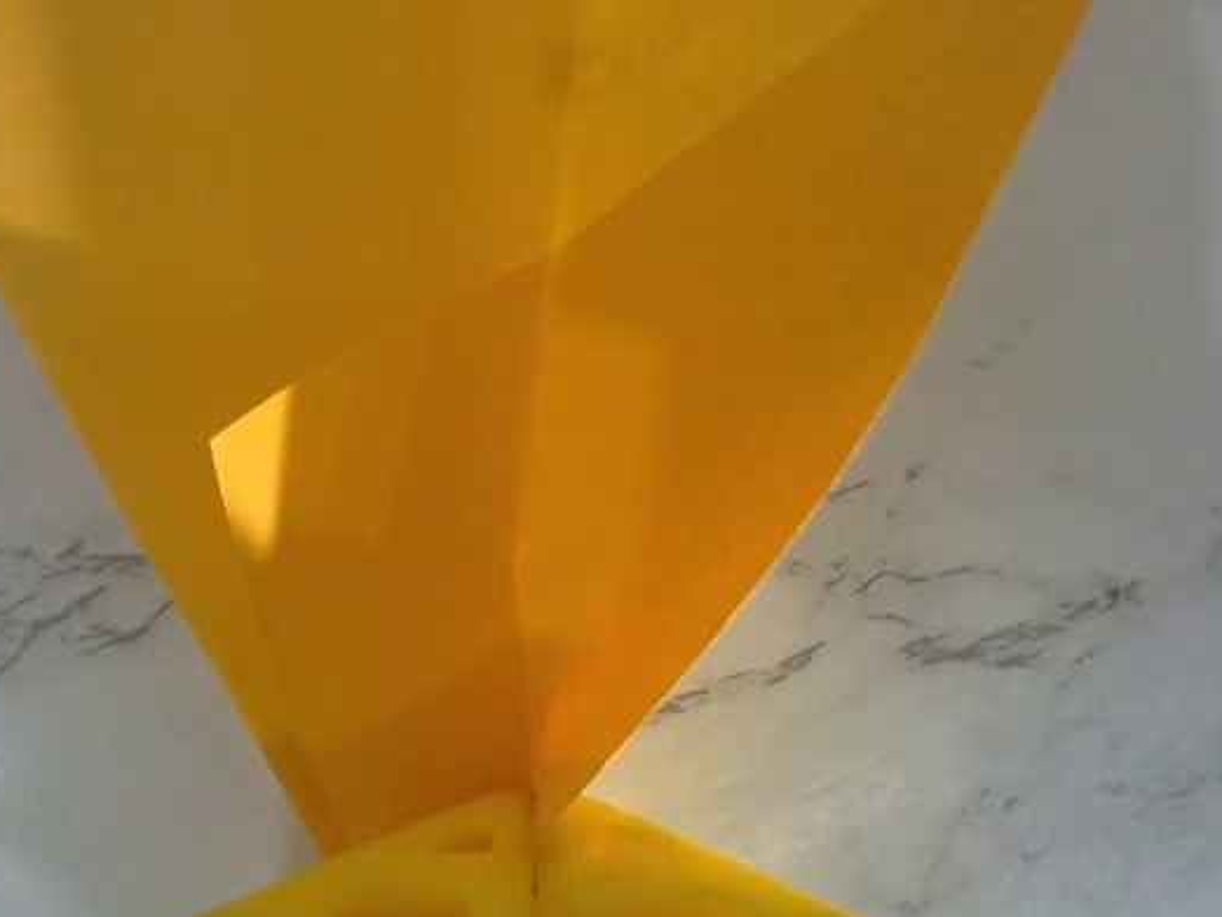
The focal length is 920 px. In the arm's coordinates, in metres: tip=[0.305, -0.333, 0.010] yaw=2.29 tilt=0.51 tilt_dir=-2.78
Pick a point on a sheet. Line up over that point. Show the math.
Sheet: at (486, 352)
Spot straight below the gripper: (536, 844)
Gap right in the picture: about -0.006 m
Gap up in the picture: about 0.051 m
Picture right, in the arm's axes = (cos(yaw), sin(yaw)) = (cos(2.29), sin(2.29)) = (-0.659, 0.752)
Picture up, in the arm's axes = (-sin(yaw), cos(yaw)) = (-0.752, -0.659)
Move = gap right * picture right + gap up * picture up = -0.006 * (-0.659, 0.752) + 0.051 * (-0.752, -0.659) = (-0.034, -0.038) m
Target = tip + move = (0.305, -0.333) + (-0.034, -0.038) = (0.271, -0.371) m
Length of the move = sqrt((-0.034)^2 + (-0.038)^2) = 0.051 m
Lined up before moving (within 0.02 m)? 0.051 >= 0.02, so no
